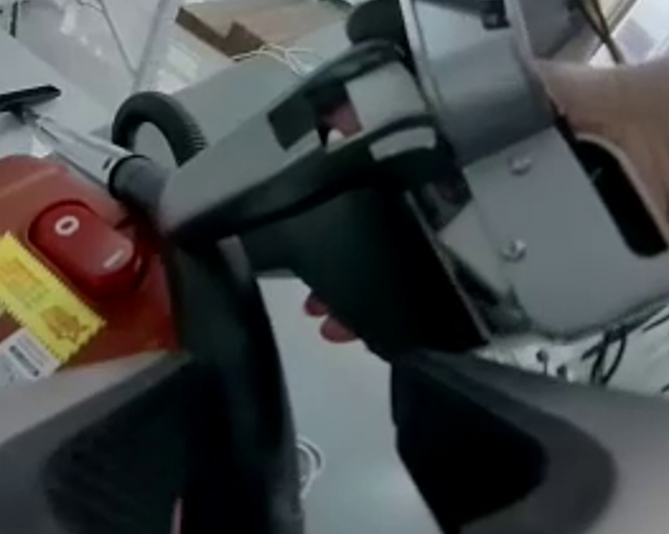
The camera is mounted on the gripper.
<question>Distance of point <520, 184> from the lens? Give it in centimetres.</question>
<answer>10.9 cm</answer>
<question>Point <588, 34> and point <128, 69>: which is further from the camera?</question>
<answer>point <128, 69></answer>
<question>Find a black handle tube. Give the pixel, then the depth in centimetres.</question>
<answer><232, 377>, 13.3 cm</answer>
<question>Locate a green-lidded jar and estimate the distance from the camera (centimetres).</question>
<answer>There isn't a green-lidded jar in this view.</answer>
